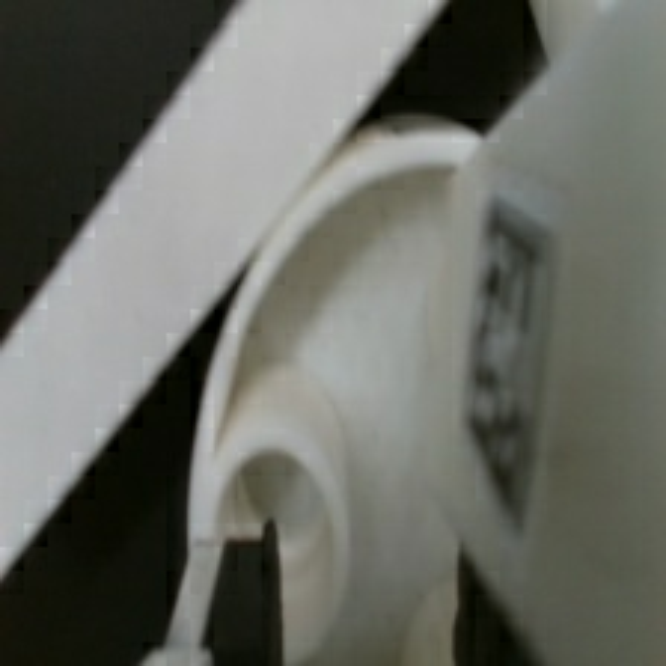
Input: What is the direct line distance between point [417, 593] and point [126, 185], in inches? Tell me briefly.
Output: Between point [417, 593] and point [126, 185], the distance is 3.4 inches.
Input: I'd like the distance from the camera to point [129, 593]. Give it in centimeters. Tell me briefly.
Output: Relative to the camera, point [129, 593] sits at a depth of 13.4 centimeters.
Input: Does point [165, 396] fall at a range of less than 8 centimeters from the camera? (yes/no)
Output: no
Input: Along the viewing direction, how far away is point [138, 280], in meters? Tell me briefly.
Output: The range from the camera to point [138, 280] is 0.090 meters.
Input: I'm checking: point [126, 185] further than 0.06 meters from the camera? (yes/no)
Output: yes
